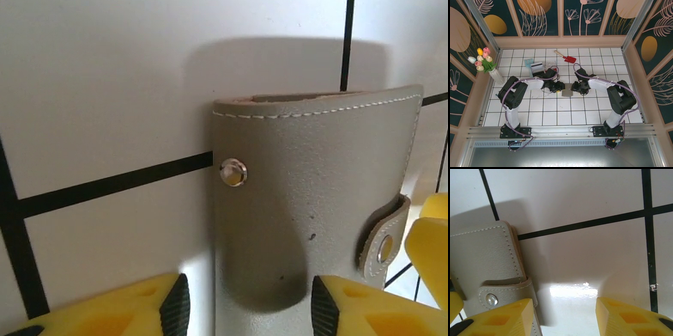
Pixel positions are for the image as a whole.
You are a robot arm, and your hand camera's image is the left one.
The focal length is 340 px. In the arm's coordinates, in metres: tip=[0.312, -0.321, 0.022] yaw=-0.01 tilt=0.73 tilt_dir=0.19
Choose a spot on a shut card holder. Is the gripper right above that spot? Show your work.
Shut card holder: at (316, 181)
Going straight down, the gripper lands at: (250, 290)
Offset right in the picture ≈ 0.012 m
Offset up in the picture ≈ 0.032 m
Picture right, in the arm's axes = (cos(yaw), sin(yaw)) = (cos(-0.01), sin(-0.01)) = (1.000, -0.010)
Picture up, in the arm's axes = (-sin(yaw), cos(yaw)) = (0.010, 1.000)
Move = offset right × picture right + offset up × picture up = 0.012 × (1.000, -0.010) + 0.032 × (0.010, 1.000) = (0.012, 0.032) m
Target = tip + move = (0.312, -0.321) + (0.012, 0.032) = (0.324, -0.289) m
Distance to move = √(0.012² + 0.032²) = 0.034 m
Lined up (within 0.02 m)? 0.034 ≥ 0.02, so no
